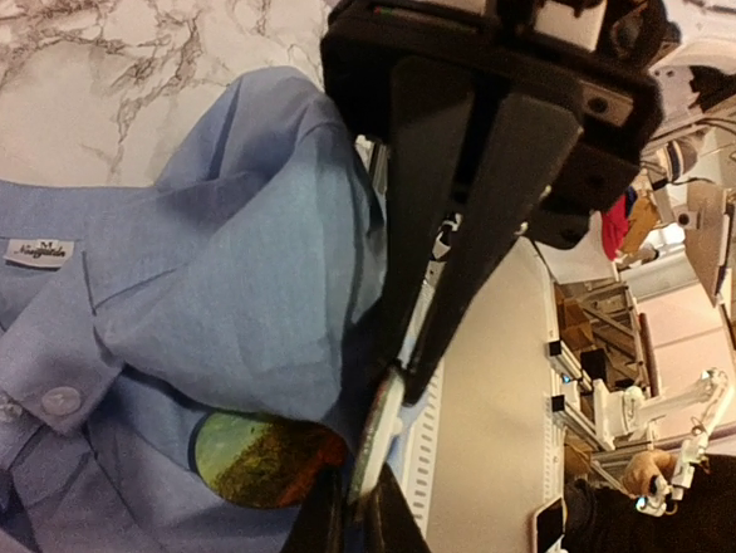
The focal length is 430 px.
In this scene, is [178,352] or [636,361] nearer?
[178,352]

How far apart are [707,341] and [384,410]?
3722mm

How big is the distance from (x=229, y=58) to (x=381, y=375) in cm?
30.5

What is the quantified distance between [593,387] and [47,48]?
1081 mm

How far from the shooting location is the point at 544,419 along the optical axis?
0.644m

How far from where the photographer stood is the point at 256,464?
103 mm

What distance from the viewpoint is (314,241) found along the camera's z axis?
3.94 inches

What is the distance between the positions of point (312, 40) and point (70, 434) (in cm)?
41.8

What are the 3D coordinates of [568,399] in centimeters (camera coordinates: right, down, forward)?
(39.0, 24.0, 75.3)

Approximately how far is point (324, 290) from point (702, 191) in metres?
0.817

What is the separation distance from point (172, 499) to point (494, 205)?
11.6 cm

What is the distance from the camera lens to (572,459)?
2093mm

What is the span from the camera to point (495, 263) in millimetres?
91

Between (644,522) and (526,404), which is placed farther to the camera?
(644,522)

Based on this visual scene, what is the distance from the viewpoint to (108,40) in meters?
0.216

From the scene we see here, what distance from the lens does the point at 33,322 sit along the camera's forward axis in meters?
0.121

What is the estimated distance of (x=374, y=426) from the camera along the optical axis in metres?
0.087

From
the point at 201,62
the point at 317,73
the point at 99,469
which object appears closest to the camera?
the point at 99,469

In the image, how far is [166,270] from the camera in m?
0.126

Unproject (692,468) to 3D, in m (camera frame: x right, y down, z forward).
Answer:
(0.638, 0.380, 0.620)

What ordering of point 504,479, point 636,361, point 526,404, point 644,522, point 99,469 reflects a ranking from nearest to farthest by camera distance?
point 99,469 < point 504,479 < point 526,404 < point 644,522 < point 636,361

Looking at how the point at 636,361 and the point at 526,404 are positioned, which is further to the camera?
the point at 636,361

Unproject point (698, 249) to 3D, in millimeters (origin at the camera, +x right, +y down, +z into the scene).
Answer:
(601, -42, 619)
